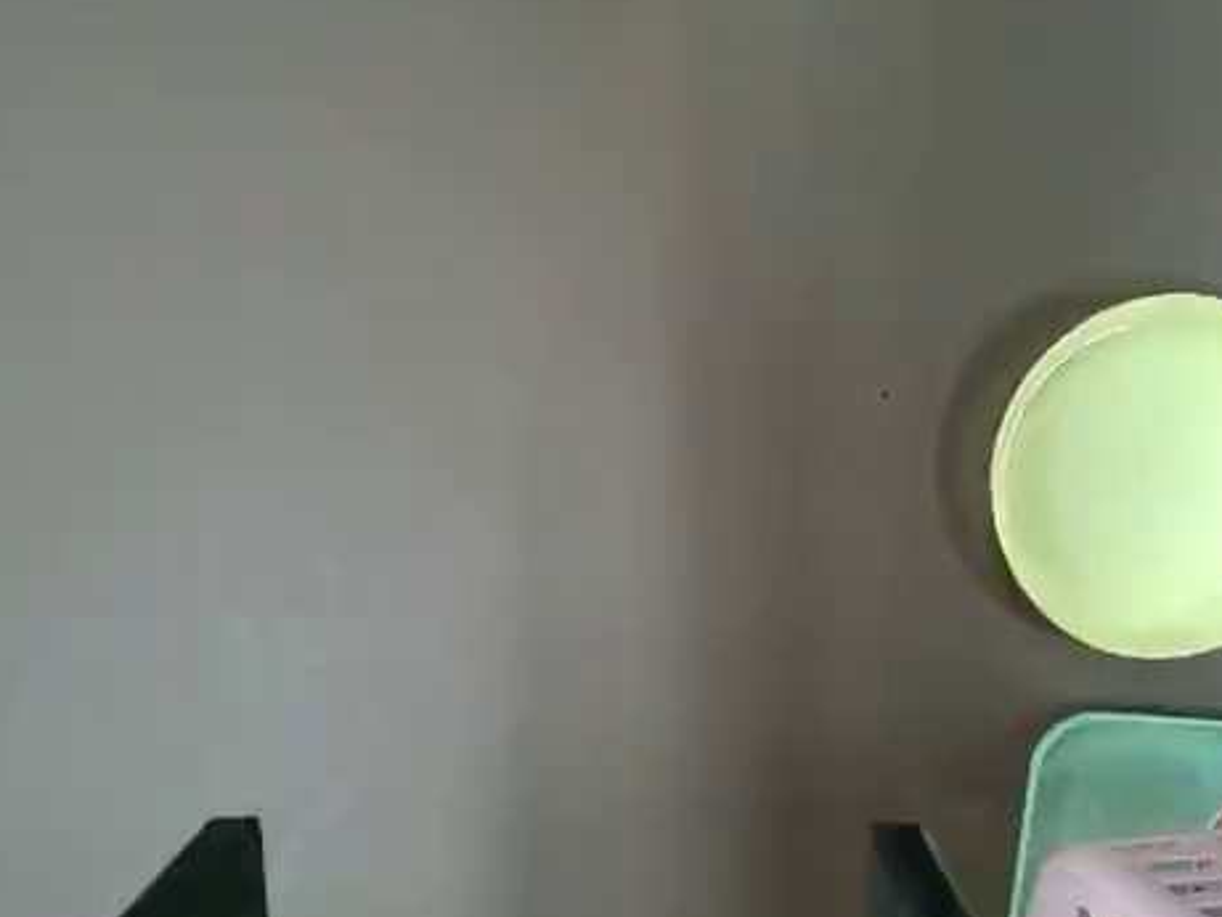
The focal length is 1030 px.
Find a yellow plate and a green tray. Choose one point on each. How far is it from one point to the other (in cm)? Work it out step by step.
Yellow plate: pixel (1167, 478), depth ≈ 53.2 cm
Green tray: pixel (1114, 775), depth ≈ 54.8 cm
Gap across the image ≈ 16.0 cm
Depth gap = 54.8 − 53.2 = 1.6 cm
Total distance = √(gap across the image² + depth gap²) = √(16.0² + 1.6²) = 16.1 cm
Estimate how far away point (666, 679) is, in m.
0.535
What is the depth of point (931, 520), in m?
0.533
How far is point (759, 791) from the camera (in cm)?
54.4
